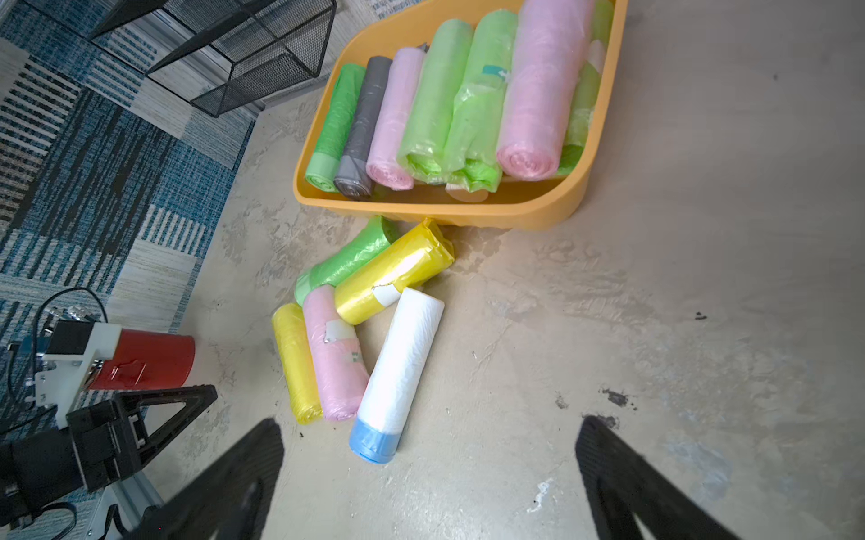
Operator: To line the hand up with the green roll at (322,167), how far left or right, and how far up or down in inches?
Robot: 4.9 inches to the left, 1.1 inches up
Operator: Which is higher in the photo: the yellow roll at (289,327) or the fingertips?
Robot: the yellow roll at (289,327)
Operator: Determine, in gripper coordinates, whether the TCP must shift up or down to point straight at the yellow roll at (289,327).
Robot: down
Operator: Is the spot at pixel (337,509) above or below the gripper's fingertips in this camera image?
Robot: below
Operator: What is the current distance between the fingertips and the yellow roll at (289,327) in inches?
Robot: approx. 12.6 inches
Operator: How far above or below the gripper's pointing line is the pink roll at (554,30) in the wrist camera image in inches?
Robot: 5.3 inches up
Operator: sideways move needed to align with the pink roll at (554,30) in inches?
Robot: 3.6 inches to the right
